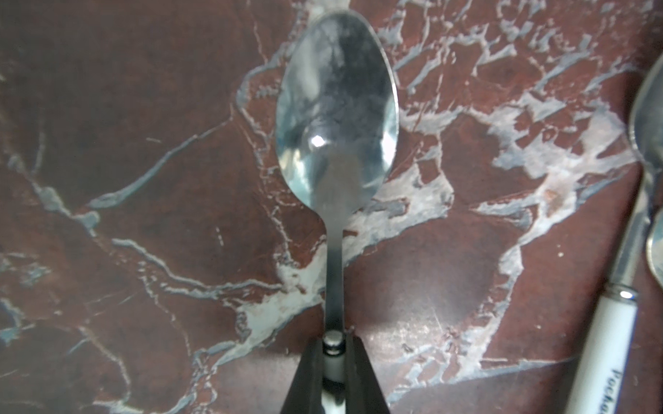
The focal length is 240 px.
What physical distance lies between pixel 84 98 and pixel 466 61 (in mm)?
129

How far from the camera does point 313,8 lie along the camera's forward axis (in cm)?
8.0

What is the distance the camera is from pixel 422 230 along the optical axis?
0.300 feet

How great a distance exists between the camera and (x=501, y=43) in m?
0.082

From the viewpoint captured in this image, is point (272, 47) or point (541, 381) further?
point (541, 381)

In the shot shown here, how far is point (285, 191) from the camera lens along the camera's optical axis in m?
0.089

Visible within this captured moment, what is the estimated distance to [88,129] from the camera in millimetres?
85

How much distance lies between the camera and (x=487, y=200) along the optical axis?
90 millimetres

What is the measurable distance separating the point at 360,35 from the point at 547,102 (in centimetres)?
6.9

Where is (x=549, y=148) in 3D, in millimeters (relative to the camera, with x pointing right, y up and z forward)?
(79, 20, 88)

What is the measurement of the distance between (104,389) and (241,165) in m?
0.104

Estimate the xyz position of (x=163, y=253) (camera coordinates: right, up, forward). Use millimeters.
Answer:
(-63, -16, 91)

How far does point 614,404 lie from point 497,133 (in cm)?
10.4

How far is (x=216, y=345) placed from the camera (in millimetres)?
97

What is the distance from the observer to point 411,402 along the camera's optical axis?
0.102 m

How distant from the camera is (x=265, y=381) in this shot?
3.91 inches

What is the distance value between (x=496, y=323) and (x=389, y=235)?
2.22 inches

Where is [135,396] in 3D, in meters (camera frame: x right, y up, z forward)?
(-0.081, -0.073, 0.100)

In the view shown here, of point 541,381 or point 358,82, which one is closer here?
point 358,82

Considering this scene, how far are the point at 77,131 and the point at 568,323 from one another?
0.643ft
